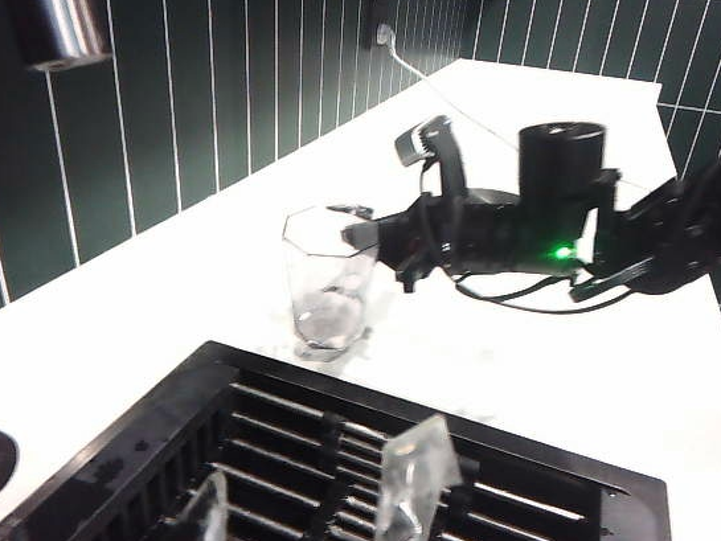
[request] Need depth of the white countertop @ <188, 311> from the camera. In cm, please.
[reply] 60.2 centimeters.
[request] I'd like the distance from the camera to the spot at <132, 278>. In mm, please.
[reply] 608 millimeters.
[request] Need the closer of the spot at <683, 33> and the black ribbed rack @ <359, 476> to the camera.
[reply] The black ribbed rack @ <359, 476>.
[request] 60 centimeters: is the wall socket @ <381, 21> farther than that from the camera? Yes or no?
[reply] Yes.
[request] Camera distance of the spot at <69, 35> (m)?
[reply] 0.163 meters.
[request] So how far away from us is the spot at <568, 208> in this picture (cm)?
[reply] 43.0 centimeters.
